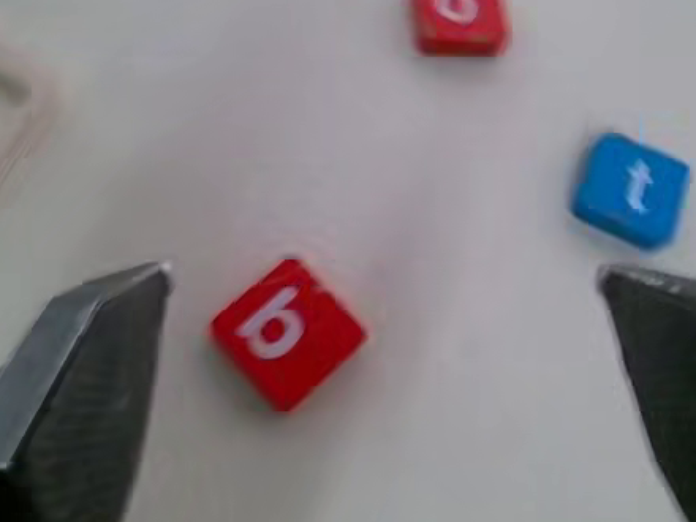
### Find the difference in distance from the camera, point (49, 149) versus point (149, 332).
9.0 cm.

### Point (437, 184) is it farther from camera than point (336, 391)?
Yes.

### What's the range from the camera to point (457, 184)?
20.0 cm.

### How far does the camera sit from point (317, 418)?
16.9 cm.

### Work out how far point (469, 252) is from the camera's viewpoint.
19.3 cm.

